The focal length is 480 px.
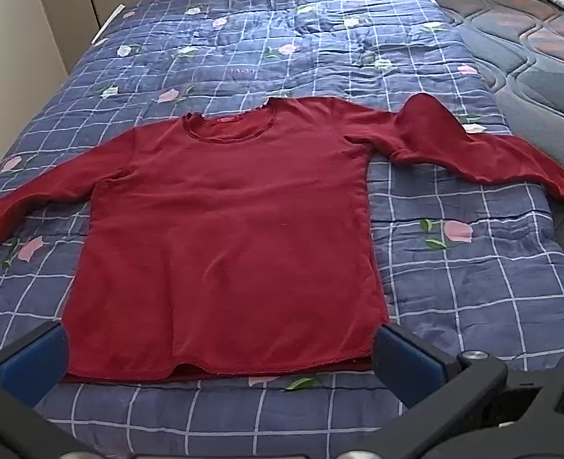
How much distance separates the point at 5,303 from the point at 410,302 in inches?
20.18

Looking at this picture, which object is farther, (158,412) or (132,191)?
(132,191)

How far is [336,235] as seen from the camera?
0.58 metres

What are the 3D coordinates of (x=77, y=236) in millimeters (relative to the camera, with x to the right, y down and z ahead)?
(-295, 12, 640)

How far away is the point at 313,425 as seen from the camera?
1.354ft

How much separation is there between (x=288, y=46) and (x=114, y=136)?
18.00 inches

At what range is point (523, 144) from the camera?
65.4 cm

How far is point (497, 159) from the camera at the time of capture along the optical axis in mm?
638

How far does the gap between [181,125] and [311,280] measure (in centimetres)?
41.5

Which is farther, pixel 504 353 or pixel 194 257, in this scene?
pixel 194 257

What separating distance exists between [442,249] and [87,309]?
1.418 ft

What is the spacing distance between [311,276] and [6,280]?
1.395ft

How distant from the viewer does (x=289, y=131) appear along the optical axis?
2.490 feet

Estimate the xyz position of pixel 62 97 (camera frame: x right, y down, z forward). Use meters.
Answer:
(-0.511, -0.311, 0.997)

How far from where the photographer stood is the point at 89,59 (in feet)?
3.72

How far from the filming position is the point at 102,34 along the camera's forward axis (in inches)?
50.89

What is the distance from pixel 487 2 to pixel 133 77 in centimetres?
105.7

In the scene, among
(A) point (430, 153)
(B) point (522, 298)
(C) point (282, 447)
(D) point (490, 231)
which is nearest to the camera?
(C) point (282, 447)

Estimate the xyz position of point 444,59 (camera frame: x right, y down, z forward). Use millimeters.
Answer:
(338, -340, 883)

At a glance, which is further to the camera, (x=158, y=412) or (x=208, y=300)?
(x=208, y=300)

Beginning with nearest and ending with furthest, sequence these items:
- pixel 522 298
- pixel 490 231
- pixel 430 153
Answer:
pixel 522 298 < pixel 490 231 < pixel 430 153

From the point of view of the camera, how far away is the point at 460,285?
0.51 m

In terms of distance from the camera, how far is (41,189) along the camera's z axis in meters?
0.71
